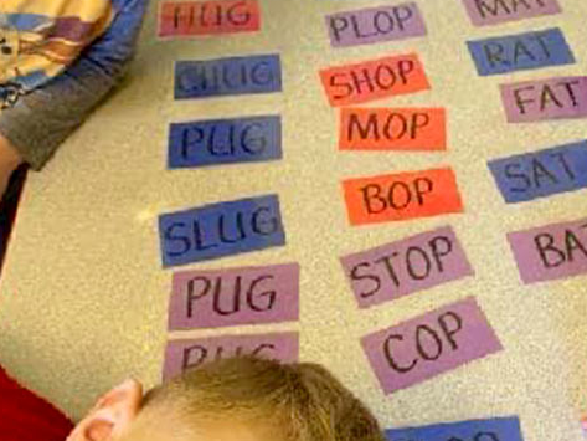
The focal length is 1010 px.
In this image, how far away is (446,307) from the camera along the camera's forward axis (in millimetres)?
855

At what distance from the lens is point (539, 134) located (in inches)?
38.6

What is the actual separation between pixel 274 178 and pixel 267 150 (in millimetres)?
37

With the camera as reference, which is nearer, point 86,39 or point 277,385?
point 277,385

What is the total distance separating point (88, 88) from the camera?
3.40ft

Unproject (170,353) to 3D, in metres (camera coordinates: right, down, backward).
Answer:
(-0.10, 0.11, -0.84)

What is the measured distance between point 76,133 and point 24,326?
0.75ft

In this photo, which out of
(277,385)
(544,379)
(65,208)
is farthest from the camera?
(65,208)

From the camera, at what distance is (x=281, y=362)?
80 centimetres

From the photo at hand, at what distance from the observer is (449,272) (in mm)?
877

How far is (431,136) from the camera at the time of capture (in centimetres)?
99

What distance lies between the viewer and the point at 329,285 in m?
0.88

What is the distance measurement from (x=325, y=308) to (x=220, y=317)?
0.09 meters

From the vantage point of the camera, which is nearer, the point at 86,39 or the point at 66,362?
the point at 66,362

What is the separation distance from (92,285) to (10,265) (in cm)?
8

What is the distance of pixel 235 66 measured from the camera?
3.50 ft

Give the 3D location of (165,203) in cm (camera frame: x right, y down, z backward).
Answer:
(-11, -2, -94)

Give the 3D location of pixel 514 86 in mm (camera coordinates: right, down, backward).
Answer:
(228, -138, -1023)

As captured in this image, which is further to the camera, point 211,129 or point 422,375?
point 211,129

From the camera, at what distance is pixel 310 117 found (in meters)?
1.01

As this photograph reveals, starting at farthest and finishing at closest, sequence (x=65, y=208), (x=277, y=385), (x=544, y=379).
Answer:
(x=65, y=208), (x=544, y=379), (x=277, y=385)

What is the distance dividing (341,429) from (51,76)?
1.93 feet
